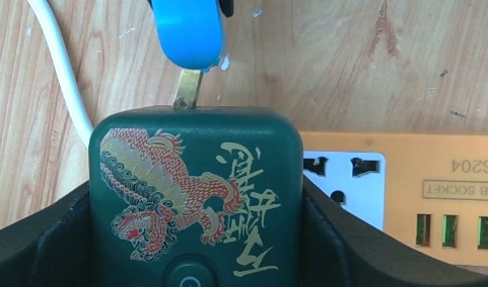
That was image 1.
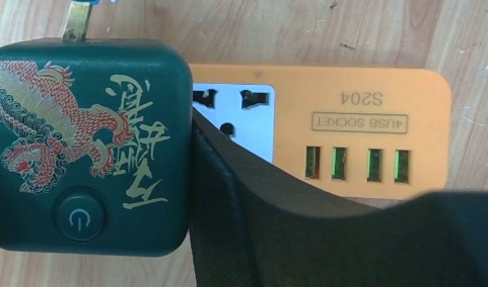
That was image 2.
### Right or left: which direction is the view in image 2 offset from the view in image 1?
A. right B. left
A.

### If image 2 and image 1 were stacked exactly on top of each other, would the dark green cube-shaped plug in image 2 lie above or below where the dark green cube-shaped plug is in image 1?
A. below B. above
B.

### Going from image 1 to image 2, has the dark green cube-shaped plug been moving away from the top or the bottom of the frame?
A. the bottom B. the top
A.

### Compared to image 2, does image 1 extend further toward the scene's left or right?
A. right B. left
B.

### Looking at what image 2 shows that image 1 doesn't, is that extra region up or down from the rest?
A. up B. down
B.

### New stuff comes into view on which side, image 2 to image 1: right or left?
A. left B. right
A.

